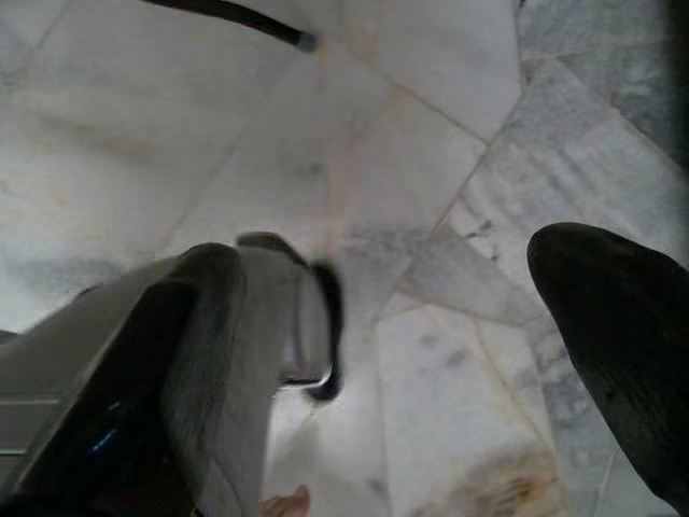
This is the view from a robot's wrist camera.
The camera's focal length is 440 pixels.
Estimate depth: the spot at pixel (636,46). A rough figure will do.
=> approx. 62cm
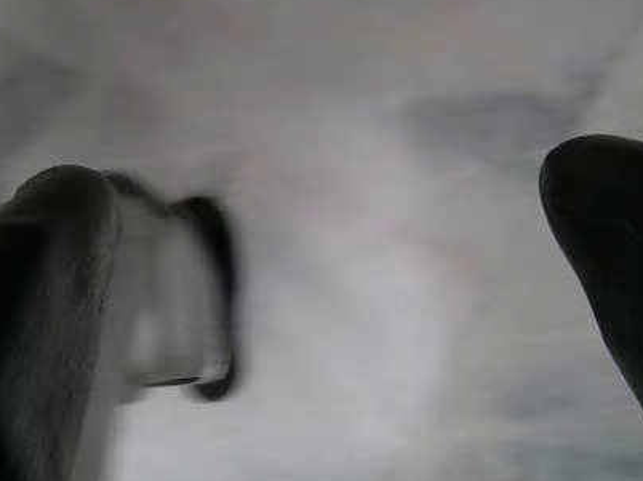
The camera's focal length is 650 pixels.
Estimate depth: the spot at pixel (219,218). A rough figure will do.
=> approx. 59cm
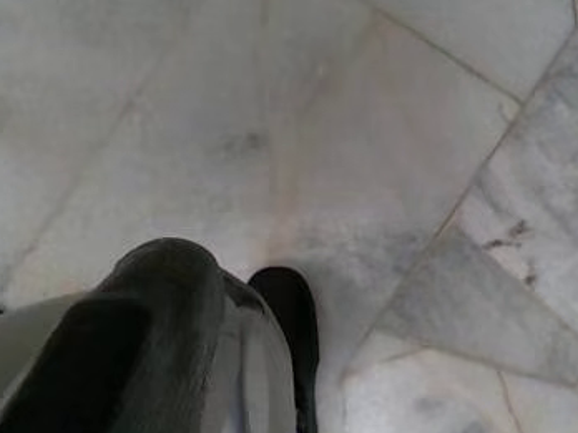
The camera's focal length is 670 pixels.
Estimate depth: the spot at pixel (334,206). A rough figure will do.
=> approx. 62cm
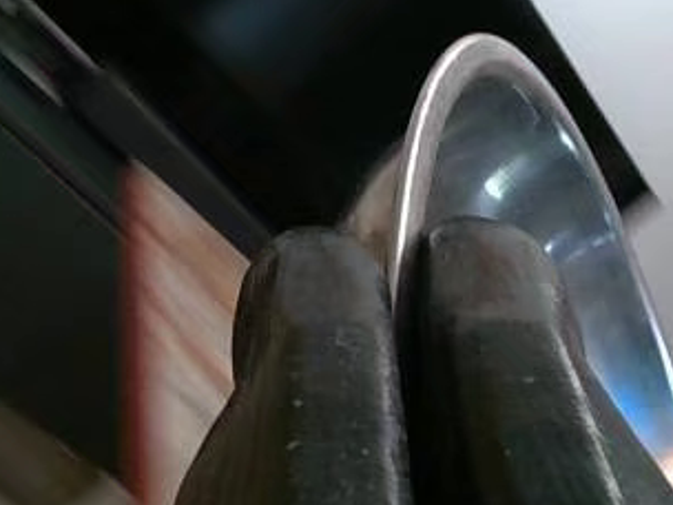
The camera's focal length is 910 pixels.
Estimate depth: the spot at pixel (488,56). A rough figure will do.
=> approx. 17cm
